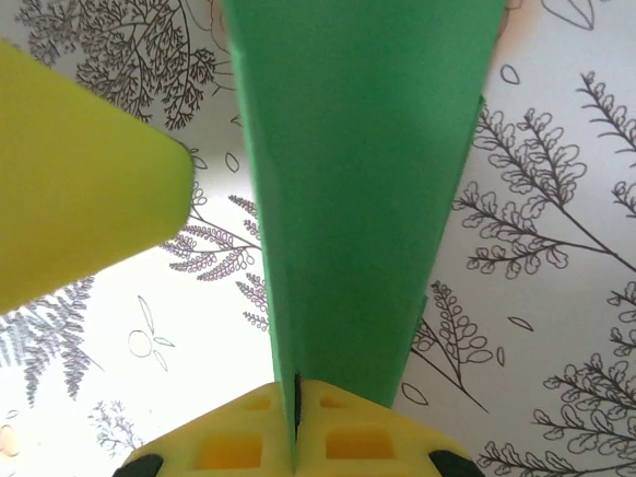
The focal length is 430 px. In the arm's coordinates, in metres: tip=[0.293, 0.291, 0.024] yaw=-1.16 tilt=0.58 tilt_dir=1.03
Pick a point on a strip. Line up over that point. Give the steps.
Strip: at (363, 142)
Spot straight below the gripper: (310, 388)
Error right in the image: about 0.014 m
Error up in the image: about 0.058 m
Image right, in the arm's axes = (cos(yaw), sin(yaw)) = (cos(-1.16), sin(-1.16)) = (0.399, -0.917)
Image up, in the arm's axes = (-sin(yaw), cos(yaw)) = (0.917, 0.399)
Move = error right * image right + error up * image up = 0.014 * (0.399, -0.917) + 0.058 * (0.917, 0.399) = (0.059, 0.010) m
Goal = tip + move = (0.293, 0.291) + (0.059, 0.010) = (0.352, 0.301) m
Distance to move = sqrt(0.059^2 + 0.010^2) = 0.060 m
Lined up before the move (within 0.02 m)? 0.060 >= 0.02, so no
